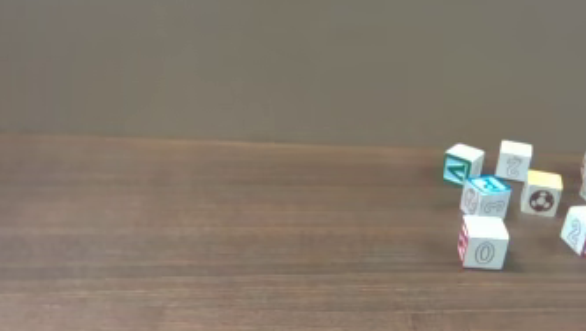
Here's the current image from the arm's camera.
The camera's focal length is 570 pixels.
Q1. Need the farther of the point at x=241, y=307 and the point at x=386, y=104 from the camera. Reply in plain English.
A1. The point at x=386, y=104 is further away.

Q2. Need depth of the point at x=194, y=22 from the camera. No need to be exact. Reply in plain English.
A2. Depth: 583 mm.

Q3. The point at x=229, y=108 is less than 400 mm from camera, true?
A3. no

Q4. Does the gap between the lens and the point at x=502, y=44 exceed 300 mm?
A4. yes

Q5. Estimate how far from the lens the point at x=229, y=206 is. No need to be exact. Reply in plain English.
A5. Approximately 500 mm.

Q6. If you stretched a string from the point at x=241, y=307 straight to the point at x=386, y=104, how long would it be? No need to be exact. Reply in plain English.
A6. 313 mm or so.

